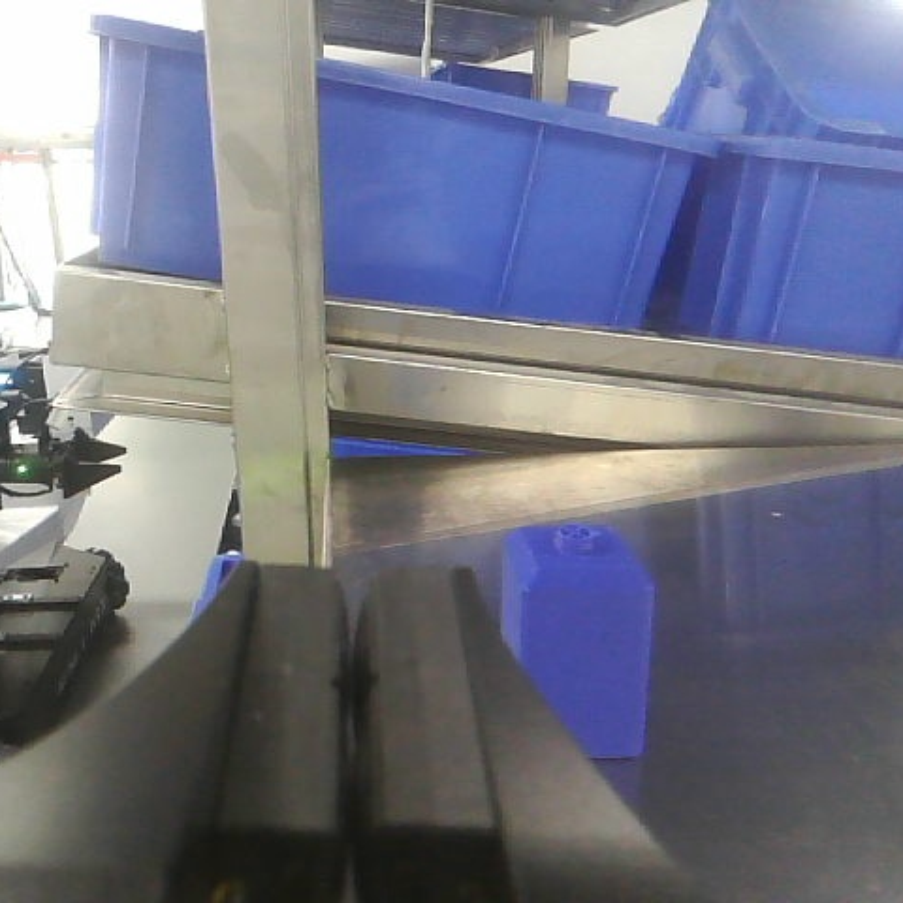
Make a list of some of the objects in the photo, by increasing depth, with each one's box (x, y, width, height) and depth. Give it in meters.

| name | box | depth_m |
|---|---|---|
| blue box | [502, 525, 153, 233] | 0.309 |
| large blue plastic bin | [94, 17, 623, 310] | 0.688 |

